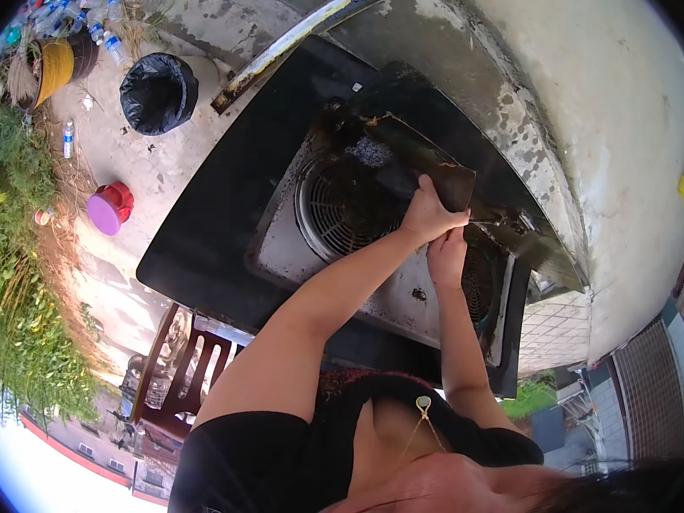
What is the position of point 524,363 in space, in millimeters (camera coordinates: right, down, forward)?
(1839, 1052, 2007)

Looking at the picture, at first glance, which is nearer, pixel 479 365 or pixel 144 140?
pixel 479 365

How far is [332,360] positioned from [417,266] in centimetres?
27.2

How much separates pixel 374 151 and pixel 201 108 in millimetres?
748

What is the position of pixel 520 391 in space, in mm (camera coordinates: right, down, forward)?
(2763, 2055, 2965)

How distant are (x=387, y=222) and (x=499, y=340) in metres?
0.463

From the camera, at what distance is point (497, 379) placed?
1.790 ft

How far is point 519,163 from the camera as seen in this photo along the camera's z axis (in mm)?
708

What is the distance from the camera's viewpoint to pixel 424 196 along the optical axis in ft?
1.224

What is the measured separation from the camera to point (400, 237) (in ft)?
1.170

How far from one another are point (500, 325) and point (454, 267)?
40.5 centimetres

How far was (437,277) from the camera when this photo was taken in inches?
15.24

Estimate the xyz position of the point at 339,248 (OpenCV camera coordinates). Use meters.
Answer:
(-0.003, -0.014, 0.437)

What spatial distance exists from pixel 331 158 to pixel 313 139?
0.161ft

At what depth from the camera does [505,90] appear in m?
0.551

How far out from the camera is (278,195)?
39.4 cm

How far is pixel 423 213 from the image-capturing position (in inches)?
14.39

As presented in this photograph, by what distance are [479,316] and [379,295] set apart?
0.324 metres

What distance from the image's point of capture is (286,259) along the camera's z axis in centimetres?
39.0
